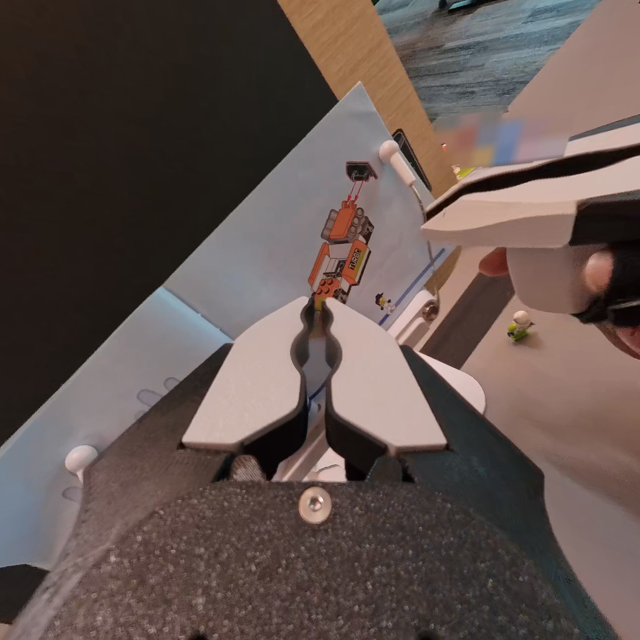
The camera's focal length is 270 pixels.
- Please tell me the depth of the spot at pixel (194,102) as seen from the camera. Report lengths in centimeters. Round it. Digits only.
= 11
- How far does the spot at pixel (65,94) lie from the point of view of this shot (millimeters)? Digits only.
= 94
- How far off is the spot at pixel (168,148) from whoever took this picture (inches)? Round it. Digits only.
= 4
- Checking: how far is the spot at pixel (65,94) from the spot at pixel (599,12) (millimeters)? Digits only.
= 860
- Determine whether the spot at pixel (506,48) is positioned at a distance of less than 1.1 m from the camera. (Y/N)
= N
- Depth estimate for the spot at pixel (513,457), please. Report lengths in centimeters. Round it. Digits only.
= 6
